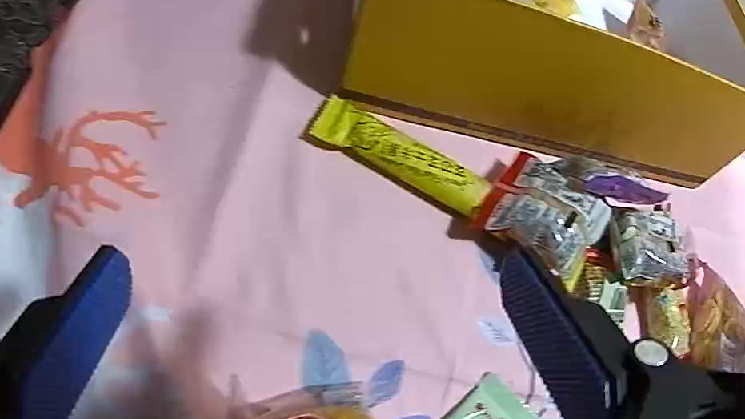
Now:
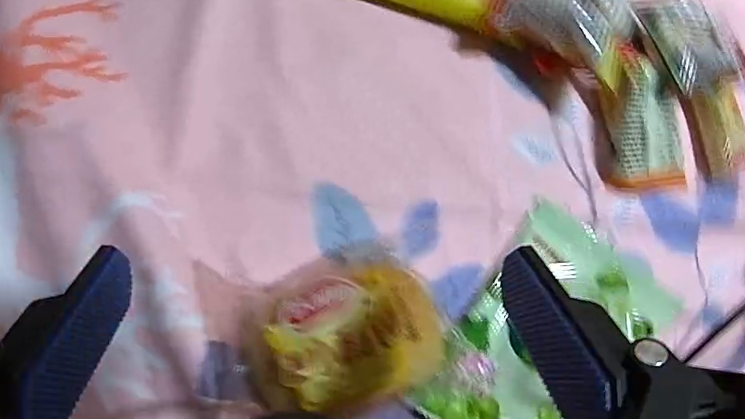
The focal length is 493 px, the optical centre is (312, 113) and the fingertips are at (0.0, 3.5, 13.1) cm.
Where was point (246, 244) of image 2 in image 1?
[245, 370]
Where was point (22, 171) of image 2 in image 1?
[55, 262]
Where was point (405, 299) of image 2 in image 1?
out of view
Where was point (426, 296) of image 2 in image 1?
out of view
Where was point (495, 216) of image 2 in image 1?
[449, 381]
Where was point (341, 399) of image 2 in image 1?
out of view
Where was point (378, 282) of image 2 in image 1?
out of view
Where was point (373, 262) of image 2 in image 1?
[343, 404]
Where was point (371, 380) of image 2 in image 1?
out of view
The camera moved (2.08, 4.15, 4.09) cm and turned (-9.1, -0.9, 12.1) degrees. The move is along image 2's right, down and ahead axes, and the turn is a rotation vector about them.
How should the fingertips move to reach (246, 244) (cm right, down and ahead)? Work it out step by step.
In image 1: (245, 370)
Lens distortion: significant, but it mostly cancels in the depth
Without the rotation = (245, 370) rotated by (9.1, 0.9, -12.1) degrees = (301, 284)
Shift in x = 301 - 246 = 55 px
Pixels from centre = 301 - 312 = -11 px
Depth = (focal length * move right - pixels from centre * move ahead) / shift = (493 * 2.08 - (-11) * 4.09) / 55 = (1025.44 - (-44.99)) / 55 = 1070.43 / 55 = 19.5 cm
Right of the camera: about -2.7 cm
Down from the camera: about 5.4 cm
Offset = (right, down, depth) - fingertips = (-2.7, 5.4, 19.5) - (0.0, 3.5, 13.1) = (-2.7, 1.9, 6.4) cm
Is that point where the fingertips would close? no
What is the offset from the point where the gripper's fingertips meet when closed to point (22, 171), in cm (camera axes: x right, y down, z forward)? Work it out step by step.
In image 1: (55, 262)
Lens distortion: too large to triangulate
Estimated depth: about 21.0 cm
Right of the camera: about -14.2 cm
Down from the camera: about 2.8 cm
Offset = (right, down, depth) - fingertips = (-14.2, 2.8, 21.0) - (0.0, 3.5, 13.1) = (-14.2, -0.7, 7.9) cm
Is that point where the fingertips would close? no
